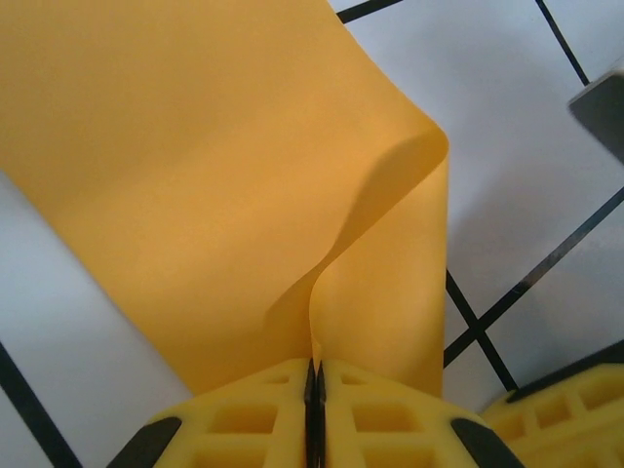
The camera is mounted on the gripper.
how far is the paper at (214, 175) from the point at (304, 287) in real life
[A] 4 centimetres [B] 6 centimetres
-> [A] 4 centimetres
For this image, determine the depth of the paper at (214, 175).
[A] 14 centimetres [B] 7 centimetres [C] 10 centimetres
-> [C] 10 centimetres
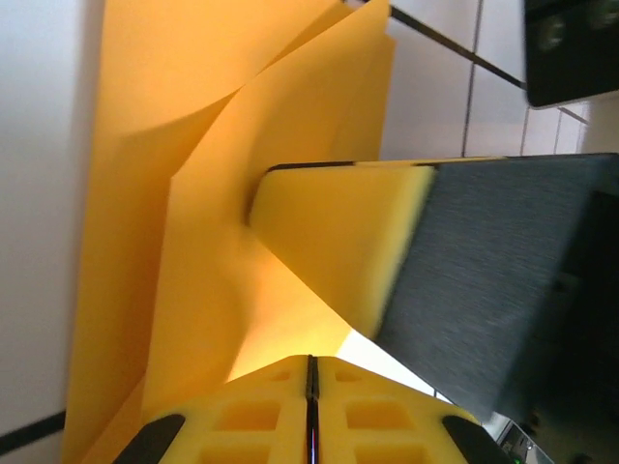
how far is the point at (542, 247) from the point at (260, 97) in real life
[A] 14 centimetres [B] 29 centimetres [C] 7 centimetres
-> [C] 7 centimetres
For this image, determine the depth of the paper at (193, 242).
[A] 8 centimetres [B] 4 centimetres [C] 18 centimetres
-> [A] 8 centimetres
